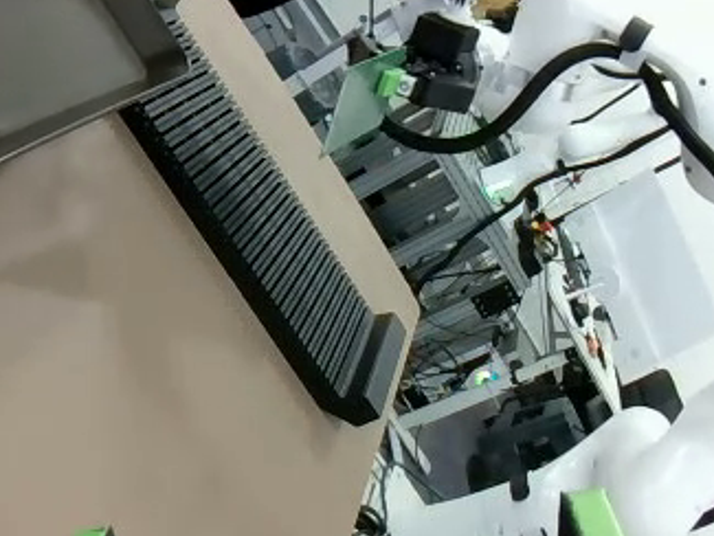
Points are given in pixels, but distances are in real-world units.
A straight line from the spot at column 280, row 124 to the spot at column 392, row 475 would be 52 cm long.
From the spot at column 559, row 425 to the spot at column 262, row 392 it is 296 cm.
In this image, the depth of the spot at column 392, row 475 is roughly 112 cm.
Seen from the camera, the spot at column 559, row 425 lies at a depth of 342 cm.
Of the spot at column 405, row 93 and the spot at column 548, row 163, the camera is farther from the spot at column 548, row 163.
